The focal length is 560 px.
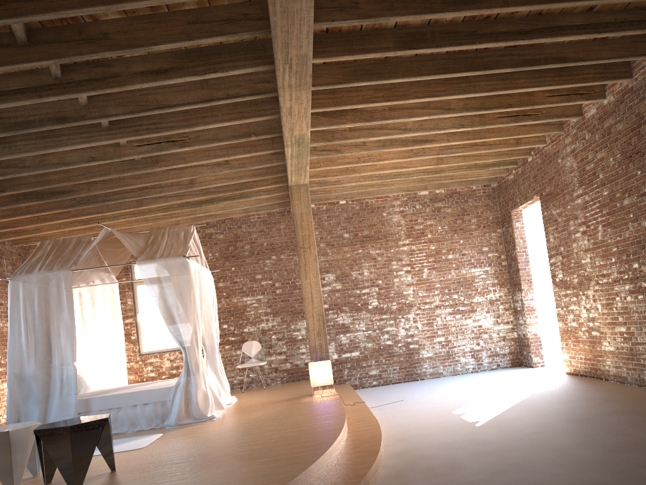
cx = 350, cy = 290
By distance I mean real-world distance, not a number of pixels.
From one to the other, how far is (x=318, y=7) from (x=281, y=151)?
11.6 feet

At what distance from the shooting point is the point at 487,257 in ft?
36.6

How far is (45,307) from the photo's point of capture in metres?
6.96

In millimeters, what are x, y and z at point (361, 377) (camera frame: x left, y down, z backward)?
(-222, 1676, -10774)

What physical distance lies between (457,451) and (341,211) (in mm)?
6714

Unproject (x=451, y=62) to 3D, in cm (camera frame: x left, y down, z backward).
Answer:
(-103, -235, -575)

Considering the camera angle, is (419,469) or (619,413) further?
(619,413)

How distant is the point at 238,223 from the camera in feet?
35.3

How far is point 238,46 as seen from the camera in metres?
4.98

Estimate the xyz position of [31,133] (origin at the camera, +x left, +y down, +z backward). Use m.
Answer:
(3.40, -1.67, -5.93)

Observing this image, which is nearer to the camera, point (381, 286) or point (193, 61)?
point (193, 61)

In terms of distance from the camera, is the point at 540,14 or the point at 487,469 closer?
the point at 487,469

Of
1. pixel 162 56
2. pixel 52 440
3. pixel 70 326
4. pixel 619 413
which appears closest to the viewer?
pixel 52 440

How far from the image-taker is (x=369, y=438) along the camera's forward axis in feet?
17.9

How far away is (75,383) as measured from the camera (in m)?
6.88

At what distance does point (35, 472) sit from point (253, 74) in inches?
167

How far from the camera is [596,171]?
7541mm

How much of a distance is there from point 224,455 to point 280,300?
6.10m

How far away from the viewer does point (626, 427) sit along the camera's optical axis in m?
5.15

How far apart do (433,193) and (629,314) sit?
496 centimetres

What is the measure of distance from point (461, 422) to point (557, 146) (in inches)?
185

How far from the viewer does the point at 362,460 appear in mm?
4655

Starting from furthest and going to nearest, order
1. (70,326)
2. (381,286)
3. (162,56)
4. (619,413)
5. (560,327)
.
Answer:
1. (381,286)
2. (560,327)
3. (70,326)
4. (619,413)
5. (162,56)
